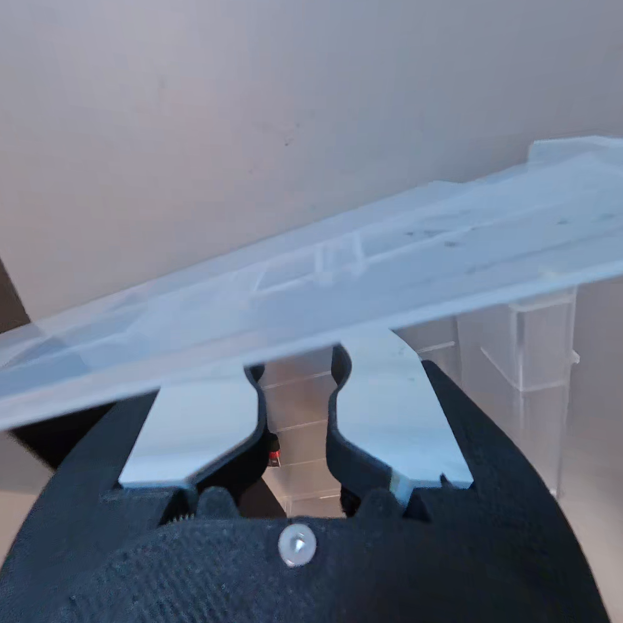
What's the distance between the black divider at 42,444 and the point at 244,388?
I get 2.3 inches.
So how far away from us is the black divider at 42,444 in this picture?
I'd say 3.3 inches.
What distance is there between the point at 614,467 and the point at 48,277?
My estimate is 13.1 inches.
The point at 385,456 from the point at 533,580, distance?
Just about 1.1 inches.
